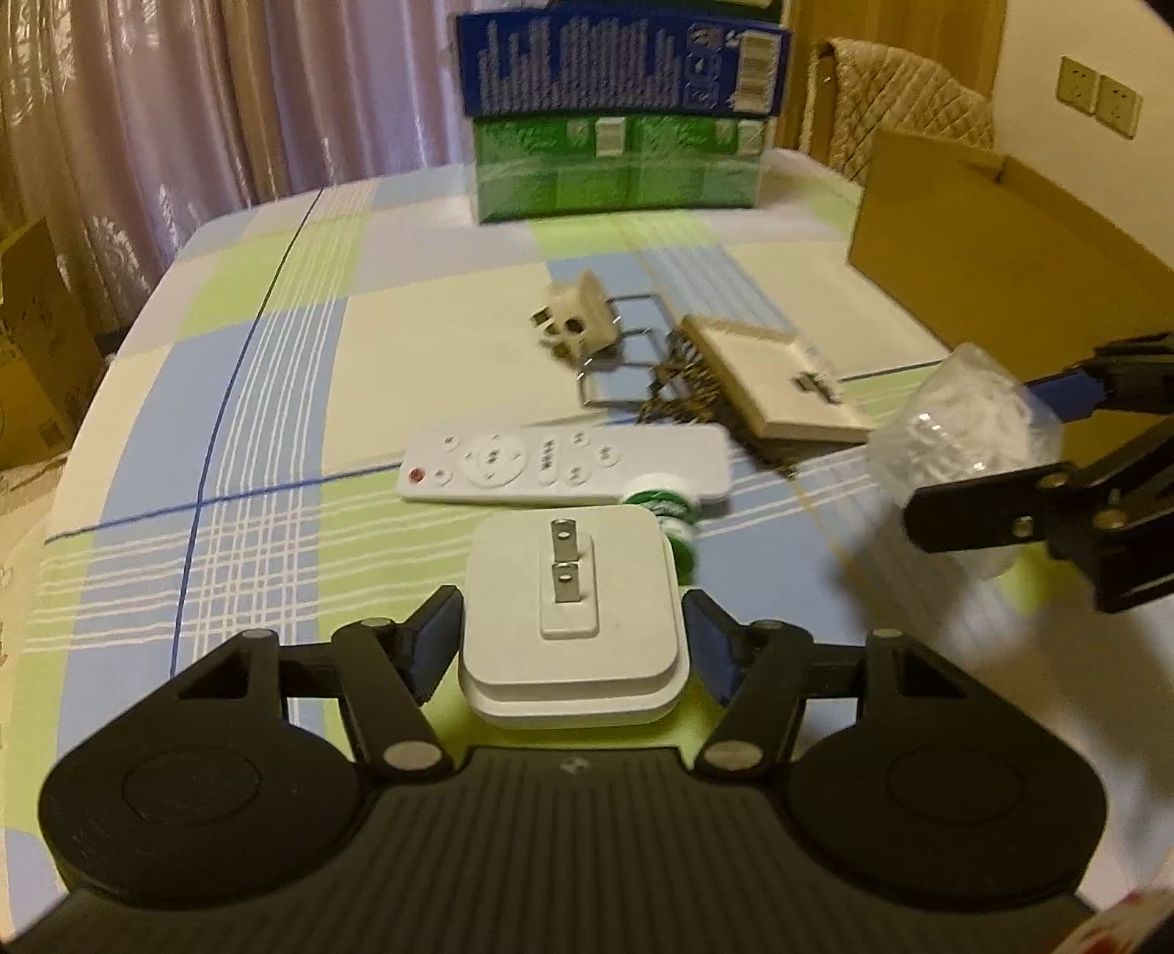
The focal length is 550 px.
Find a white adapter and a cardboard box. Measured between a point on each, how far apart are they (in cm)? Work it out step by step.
White adapter: pixel (572, 604), depth ≈ 13.3 cm
Cardboard box: pixel (984, 249), depth ≈ 26.1 cm
Difference across the image ≈ 31.7 cm
Depth difference = 26.1 - 13.3 = 12.8 cm
Total distance = √(difference across the image² + depth difference²) = √(31.7² + 12.8²) = 34.2 cm
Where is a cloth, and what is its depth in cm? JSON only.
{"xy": [894, 87], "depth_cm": 53.0}
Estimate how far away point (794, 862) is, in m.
0.04
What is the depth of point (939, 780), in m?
0.05
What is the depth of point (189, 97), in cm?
84.3
